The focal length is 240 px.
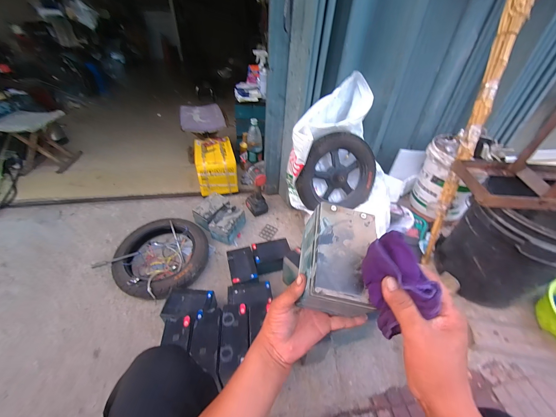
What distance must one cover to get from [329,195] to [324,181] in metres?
0.070

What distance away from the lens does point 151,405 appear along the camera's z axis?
13.90 inches

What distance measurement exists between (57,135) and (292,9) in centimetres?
173.2

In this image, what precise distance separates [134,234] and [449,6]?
5.012 ft

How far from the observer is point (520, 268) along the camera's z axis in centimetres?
75.7

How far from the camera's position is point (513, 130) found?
117.6 cm

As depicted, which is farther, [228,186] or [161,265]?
[228,186]

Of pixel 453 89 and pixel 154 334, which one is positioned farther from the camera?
pixel 453 89

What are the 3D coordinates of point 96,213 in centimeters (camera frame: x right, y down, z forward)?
(-85.4, 2.3, 111.1)

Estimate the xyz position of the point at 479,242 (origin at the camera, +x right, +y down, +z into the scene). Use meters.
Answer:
(0.695, 0.116, 0.813)

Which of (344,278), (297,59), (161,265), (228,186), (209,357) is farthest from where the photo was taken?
(228,186)

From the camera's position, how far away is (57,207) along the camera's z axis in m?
1.110

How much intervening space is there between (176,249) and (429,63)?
4.435 feet

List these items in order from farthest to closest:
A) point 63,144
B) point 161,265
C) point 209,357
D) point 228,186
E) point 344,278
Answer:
1. point 63,144
2. point 228,186
3. point 161,265
4. point 209,357
5. point 344,278

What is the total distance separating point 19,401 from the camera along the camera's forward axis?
65.3 cm

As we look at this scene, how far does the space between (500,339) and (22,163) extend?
2.567 metres

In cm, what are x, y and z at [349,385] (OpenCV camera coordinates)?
(22.0, 54.6, 72.8)

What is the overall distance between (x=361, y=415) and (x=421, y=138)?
3.947 feet

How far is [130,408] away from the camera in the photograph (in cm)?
35.0

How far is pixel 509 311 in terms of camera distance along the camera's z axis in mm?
925

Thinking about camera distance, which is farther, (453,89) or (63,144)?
(63,144)

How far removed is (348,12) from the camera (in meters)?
0.801

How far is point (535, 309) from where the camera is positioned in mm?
904
